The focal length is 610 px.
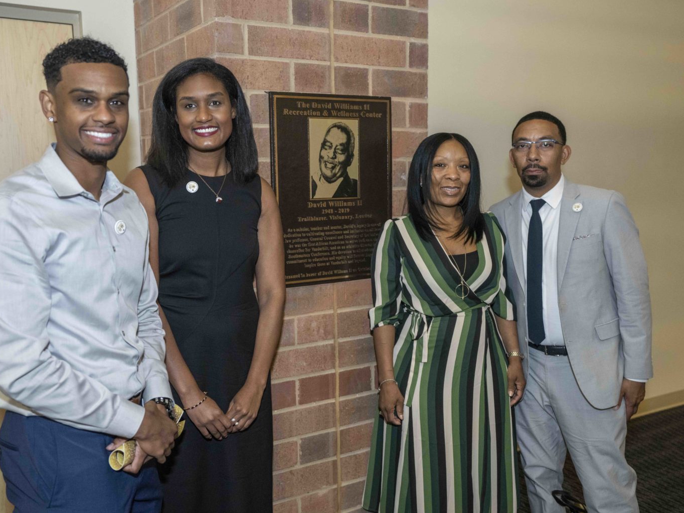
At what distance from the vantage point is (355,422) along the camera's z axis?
9.47 feet

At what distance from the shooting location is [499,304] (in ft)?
8.64

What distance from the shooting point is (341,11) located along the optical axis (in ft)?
8.76

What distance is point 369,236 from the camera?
2857mm

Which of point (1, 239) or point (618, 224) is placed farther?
point (618, 224)

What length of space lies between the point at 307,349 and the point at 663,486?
2227 mm

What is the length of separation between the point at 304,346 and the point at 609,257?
1.32 metres

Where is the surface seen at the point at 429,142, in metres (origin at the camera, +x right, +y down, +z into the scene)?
(0.37, -0.48, 2.58)

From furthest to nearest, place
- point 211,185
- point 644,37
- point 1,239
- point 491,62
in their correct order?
point 644,37 > point 491,62 > point 211,185 > point 1,239

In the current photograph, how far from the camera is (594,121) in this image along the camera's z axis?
3.91m

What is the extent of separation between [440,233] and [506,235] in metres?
0.35

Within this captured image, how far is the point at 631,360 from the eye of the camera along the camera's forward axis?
8.21 ft

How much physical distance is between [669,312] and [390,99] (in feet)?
9.37

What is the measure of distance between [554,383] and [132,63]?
2.45 m

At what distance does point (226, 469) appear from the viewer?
2205 mm

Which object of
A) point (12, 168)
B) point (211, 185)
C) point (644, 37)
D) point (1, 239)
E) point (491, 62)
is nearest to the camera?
point (1, 239)

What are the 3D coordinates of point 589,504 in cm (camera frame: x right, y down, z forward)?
(103, 103, 257)

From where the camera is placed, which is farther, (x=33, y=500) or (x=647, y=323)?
(x=647, y=323)

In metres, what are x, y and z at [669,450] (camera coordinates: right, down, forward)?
(2.03, 1.20, 3.84)

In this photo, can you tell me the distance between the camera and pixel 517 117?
3.56 m

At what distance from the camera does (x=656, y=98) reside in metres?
4.19

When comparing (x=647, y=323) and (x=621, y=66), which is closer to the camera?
(x=647, y=323)

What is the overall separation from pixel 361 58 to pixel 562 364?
158 cm
